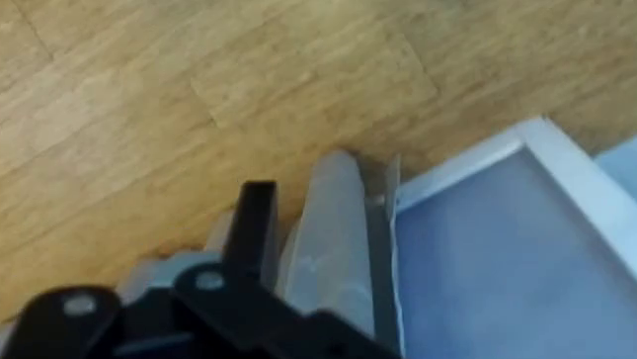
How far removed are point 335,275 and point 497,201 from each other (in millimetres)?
392

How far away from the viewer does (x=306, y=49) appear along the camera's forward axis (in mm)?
1223

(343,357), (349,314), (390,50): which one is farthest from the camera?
(390,50)

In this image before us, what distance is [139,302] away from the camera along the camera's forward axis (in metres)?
0.12

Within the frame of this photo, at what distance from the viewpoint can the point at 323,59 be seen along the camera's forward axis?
1.23 meters

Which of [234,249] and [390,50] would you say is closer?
[234,249]

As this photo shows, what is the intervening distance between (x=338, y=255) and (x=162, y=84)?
532 mm

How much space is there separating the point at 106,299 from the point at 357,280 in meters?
0.75

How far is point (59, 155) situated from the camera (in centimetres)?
131.5

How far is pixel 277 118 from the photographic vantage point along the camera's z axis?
1271 mm

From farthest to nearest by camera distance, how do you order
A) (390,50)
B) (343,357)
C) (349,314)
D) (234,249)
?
(390,50), (349,314), (234,249), (343,357)

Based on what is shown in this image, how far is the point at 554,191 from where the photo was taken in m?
1.07

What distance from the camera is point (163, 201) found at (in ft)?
4.39

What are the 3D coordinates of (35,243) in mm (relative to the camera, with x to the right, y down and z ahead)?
(-529, 118, 1383)

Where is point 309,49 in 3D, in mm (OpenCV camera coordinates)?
(-15, -221, 1223)

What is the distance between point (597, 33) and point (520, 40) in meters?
0.13

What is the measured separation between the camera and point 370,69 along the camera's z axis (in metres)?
1.23

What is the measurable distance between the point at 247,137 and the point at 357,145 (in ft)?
0.64

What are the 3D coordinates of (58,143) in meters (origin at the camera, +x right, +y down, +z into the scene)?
(-0.463, -0.065, 1.307)

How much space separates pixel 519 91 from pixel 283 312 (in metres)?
1.19

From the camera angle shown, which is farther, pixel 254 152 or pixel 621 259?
pixel 254 152

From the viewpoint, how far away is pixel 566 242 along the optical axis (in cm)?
93.0

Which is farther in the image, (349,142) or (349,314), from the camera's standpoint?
(349,142)
